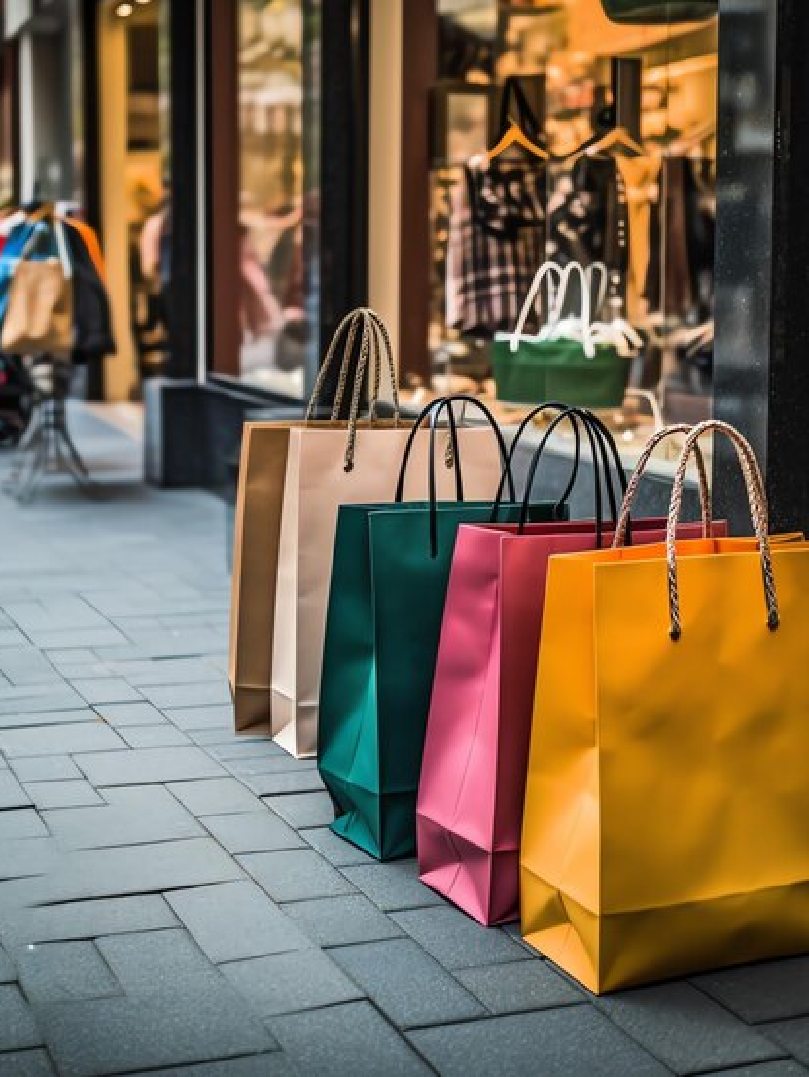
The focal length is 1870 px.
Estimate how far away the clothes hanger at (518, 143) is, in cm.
782.4
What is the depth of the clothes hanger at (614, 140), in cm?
732.4
